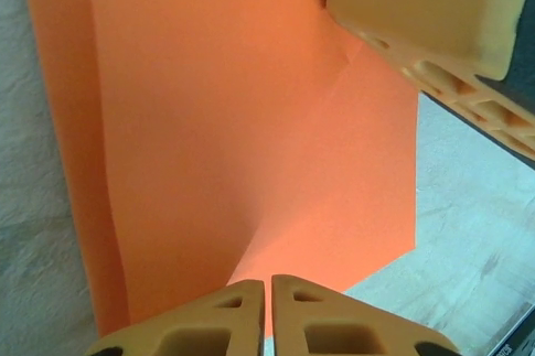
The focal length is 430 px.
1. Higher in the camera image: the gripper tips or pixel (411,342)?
the gripper tips
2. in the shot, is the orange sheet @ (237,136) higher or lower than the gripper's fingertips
higher
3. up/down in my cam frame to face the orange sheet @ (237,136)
up
